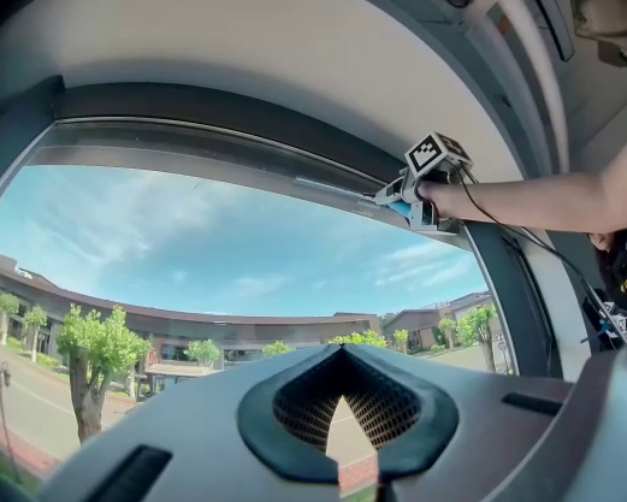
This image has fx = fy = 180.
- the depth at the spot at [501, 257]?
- Approximately 52.6 cm.
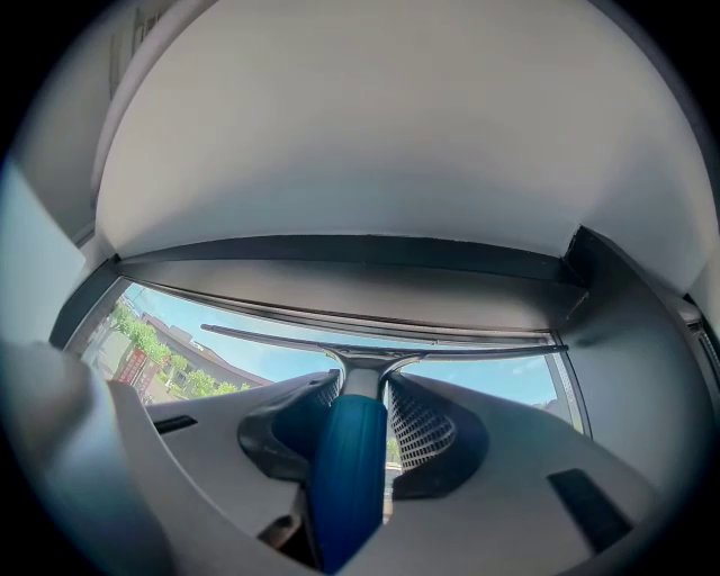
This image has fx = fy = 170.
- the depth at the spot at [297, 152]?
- Approximately 11.0 cm.
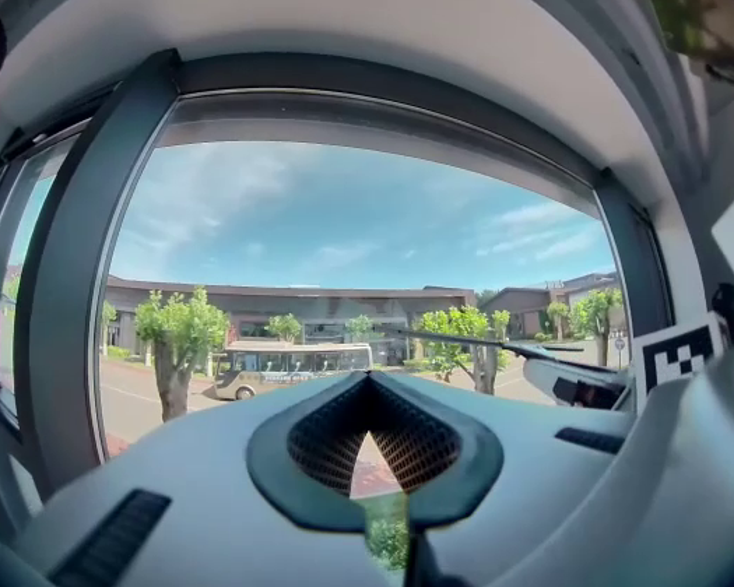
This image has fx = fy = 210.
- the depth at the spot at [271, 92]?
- Approximately 33.3 cm.
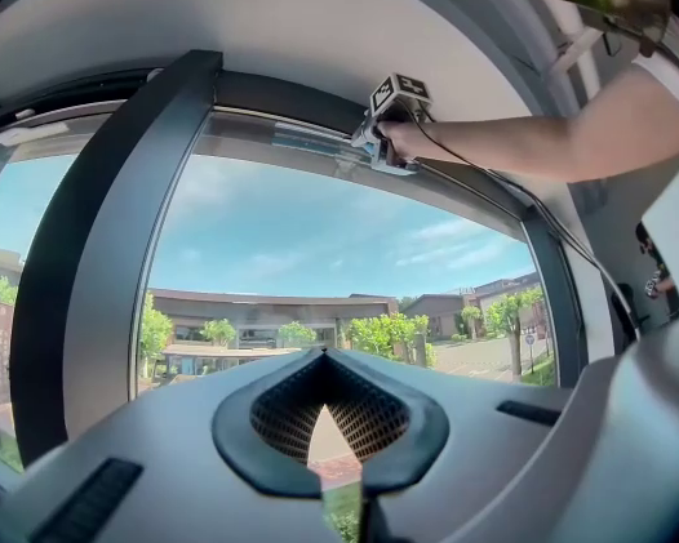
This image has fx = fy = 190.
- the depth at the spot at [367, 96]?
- Approximately 37.1 cm.
